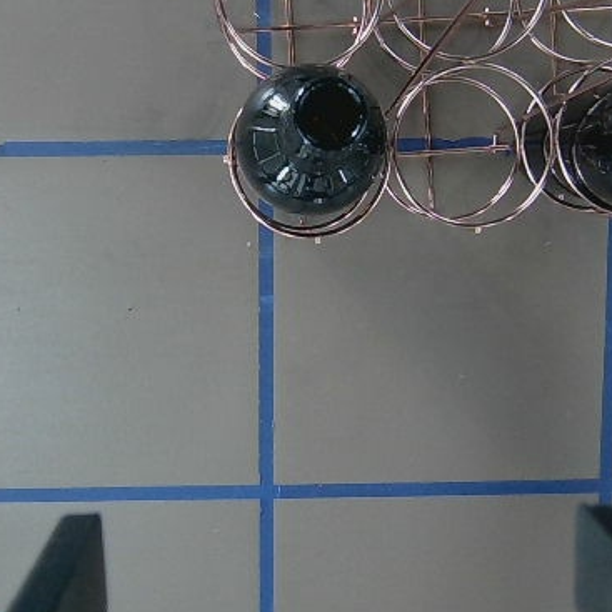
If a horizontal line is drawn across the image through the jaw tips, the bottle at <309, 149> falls above it.
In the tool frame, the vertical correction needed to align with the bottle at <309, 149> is 8.0 cm up.
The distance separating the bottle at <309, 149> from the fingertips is 13.9 cm.
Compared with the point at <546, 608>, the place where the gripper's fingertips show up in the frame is higher.
